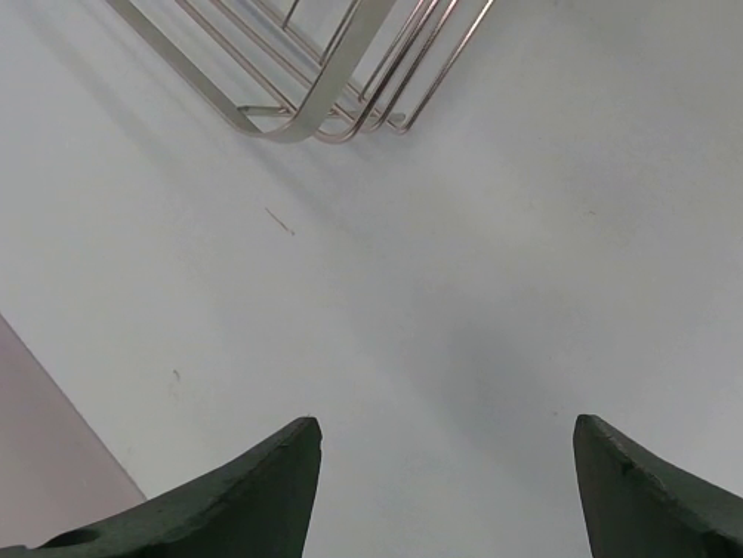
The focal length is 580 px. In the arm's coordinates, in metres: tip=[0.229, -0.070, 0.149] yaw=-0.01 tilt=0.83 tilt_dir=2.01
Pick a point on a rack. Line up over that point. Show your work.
Rack: pixel (385, 62)
Where the gripper would land: (572, 357)
Gap right in the picture ≈ -0.089 m
Gap up in the picture ≈ 0.139 m
Picture right, in the arm's axes = (cos(yaw), sin(yaw)) = (cos(-0.01), sin(-0.01)) = (1.000, -0.010)
Picture up, in the arm's axes = (-sin(yaw), cos(yaw)) = (0.010, 1.000)
Move = gap right * picture right + gap up * picture up = -0.089 * (1.000, -0.010) + 0.139 * (0.010, 1.000) = (-0.088, 0.140) m
Target = tip + move = (0.229, -0.070) + (-0.088, 0.140) = (0.141, 0.070) m
Distance to move = sqrt((-0.088)^2 + 0.140^2) = 0.165 m
Lined up before the move (within 0.02 m)? 0.165 >= 0.02, so no
